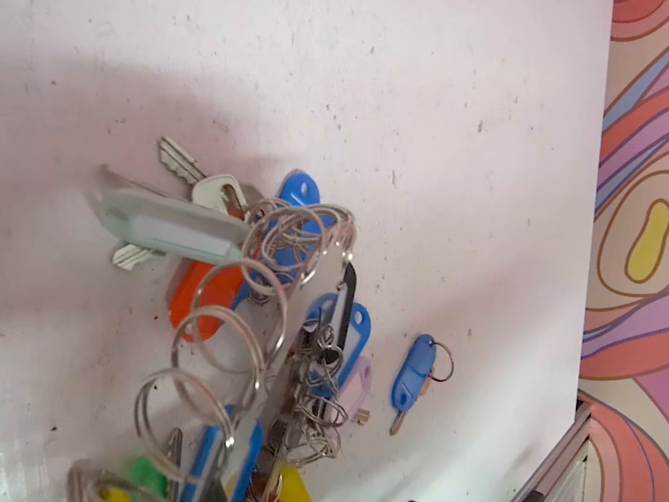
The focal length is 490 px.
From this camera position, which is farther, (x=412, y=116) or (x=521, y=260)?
(x=521, y=260)

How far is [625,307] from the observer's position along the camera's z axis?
2.224 feet

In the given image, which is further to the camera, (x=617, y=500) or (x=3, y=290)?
(x=617, y=500)

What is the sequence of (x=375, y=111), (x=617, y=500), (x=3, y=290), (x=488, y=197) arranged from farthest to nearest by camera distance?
(x=617, y=500) → (x=488, y=197) → (x=375, y=111) → (x=3, y=290)

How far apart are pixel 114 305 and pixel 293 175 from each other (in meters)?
0.092

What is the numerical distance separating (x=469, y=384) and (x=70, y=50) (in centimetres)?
34.0

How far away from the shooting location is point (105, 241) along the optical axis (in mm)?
147

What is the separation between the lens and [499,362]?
42.8 cm

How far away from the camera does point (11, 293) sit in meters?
0.126

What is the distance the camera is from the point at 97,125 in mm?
143

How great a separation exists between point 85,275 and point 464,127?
0.861 feet

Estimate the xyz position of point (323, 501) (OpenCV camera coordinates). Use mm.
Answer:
(-7, 121, 252)

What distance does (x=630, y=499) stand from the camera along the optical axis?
69.7 centimetres

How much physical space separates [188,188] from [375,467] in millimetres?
198

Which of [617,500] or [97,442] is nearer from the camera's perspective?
[97,442]

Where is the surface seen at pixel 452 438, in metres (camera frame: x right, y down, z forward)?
(0.082, 0.127, 0.369)

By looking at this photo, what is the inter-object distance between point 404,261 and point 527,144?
7.61 inches

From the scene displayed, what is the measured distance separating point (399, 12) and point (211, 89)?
13.2 cm

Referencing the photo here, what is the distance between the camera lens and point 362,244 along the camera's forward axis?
0.846 ft

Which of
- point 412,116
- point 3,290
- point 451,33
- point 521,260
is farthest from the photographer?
point 521,260

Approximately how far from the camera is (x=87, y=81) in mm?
139

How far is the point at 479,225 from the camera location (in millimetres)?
369

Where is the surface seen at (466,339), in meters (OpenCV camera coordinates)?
(0.091, 0.060, 0.371)
